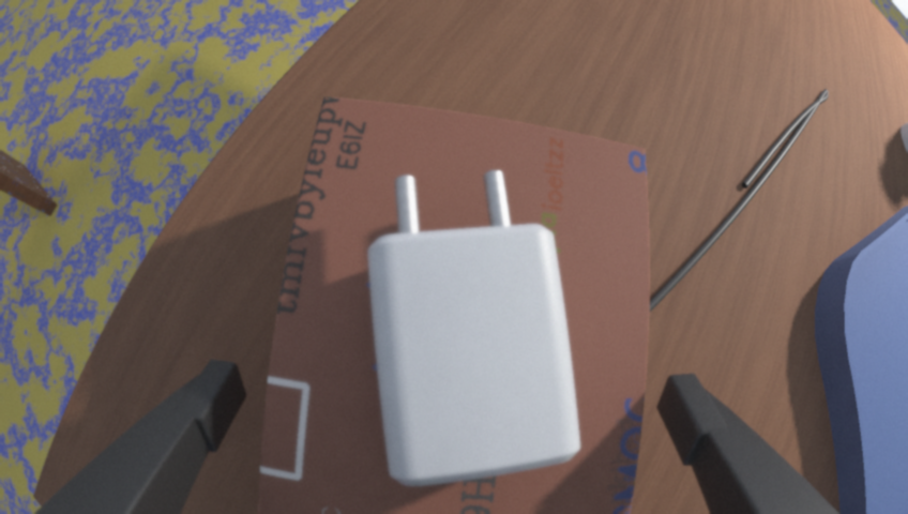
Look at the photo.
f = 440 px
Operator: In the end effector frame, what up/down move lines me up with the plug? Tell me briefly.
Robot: A correction of 28 millimetres up.
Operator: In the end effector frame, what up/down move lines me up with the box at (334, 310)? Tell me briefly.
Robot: A correction of 22 millimetres up.
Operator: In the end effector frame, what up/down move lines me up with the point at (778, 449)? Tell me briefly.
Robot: A correction of 77 millimetres down.
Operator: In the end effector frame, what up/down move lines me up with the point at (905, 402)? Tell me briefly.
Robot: A correction of 86 millimetres down.
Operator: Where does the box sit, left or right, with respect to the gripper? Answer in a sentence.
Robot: Pretty sure it's left.
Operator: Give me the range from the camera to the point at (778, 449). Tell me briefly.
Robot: Depth: 156 millimetres.
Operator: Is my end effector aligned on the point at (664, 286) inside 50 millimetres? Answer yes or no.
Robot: No
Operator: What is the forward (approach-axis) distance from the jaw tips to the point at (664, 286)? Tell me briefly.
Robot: Looks like 68 millimetres.
